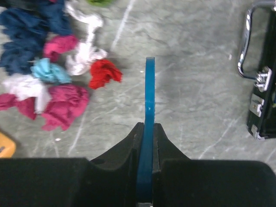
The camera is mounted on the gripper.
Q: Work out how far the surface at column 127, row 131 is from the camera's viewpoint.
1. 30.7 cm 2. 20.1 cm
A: 1.
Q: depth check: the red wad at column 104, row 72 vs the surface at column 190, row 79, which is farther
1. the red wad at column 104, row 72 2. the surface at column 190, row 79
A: 2.
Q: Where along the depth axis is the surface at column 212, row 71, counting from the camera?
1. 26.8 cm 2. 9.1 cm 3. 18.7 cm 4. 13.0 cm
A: 1.
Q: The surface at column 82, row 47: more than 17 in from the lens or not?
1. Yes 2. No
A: 2.
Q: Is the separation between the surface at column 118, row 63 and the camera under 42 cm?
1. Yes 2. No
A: 1.
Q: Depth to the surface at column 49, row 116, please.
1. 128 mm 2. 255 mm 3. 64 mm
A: 2.
